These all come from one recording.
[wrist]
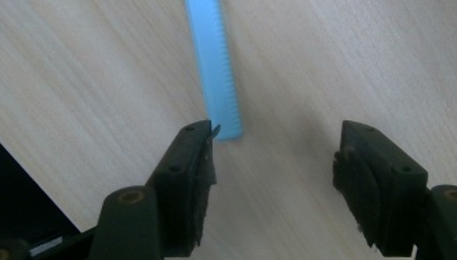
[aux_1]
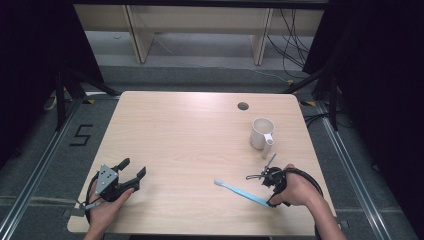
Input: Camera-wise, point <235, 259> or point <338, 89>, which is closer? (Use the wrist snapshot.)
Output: point <338, 89>
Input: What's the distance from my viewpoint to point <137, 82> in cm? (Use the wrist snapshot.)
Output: around 12.8 centimetres
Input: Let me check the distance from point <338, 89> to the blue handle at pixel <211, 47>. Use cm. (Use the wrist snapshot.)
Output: around 5.5 centimetres
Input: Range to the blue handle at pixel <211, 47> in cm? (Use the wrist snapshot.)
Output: around 11.7 centimetres
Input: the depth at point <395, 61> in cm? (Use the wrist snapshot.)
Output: around 11.7 centimetres
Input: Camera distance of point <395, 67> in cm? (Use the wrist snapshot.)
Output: around 11.8 centimetres
